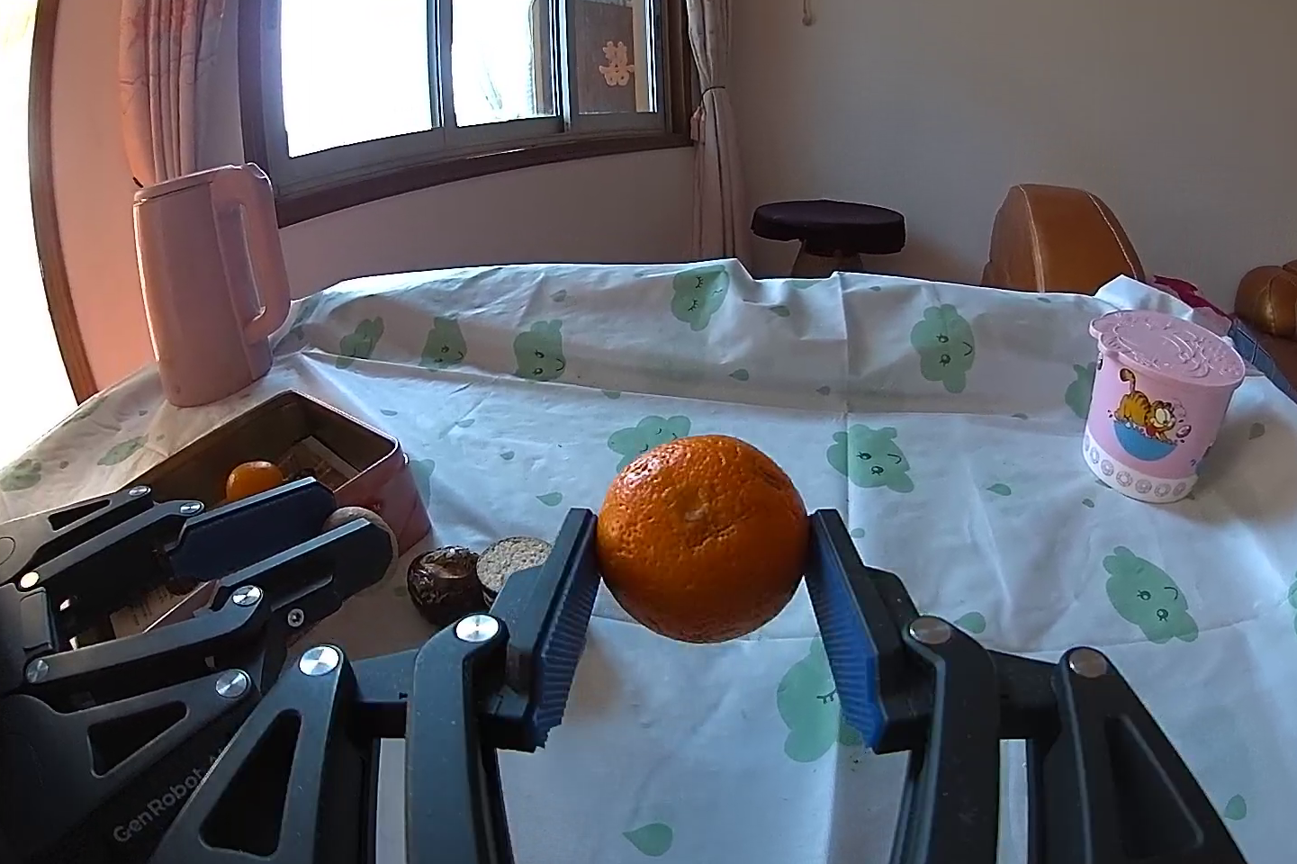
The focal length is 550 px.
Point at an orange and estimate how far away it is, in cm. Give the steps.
Pixel: (704, 521)
Edges: (597, 539), (808, 539)
Apparent size = 808 − 597 = 211 px
Real size ≈ 4.3 cm
Distance from the camera = focal length × real size / apparent size = 550 × 4.3 / 211 = 11.2 cm
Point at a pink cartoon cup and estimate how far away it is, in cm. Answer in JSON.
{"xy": [1165, 382], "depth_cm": 20.5}
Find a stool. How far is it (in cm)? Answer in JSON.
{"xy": [834, 232], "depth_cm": 188.8}
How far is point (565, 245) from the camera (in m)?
1.770
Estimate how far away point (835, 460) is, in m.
0.289
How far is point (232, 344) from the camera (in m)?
0.384
